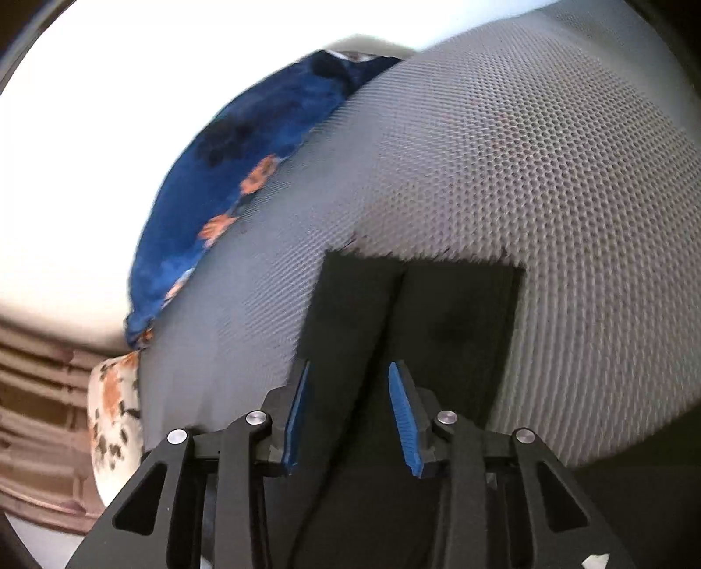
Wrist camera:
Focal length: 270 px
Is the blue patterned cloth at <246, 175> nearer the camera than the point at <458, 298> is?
no
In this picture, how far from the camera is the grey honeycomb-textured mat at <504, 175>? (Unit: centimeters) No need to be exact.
approximately 13 centimeters
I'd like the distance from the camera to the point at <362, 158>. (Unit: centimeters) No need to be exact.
approximately 21 centimeters
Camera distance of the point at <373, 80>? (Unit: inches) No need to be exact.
approximately 9 inches
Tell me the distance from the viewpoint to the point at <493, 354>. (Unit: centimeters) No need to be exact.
approximately 12 centimeters
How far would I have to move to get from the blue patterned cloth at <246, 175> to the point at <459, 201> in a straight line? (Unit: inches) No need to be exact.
approximately 9 inches
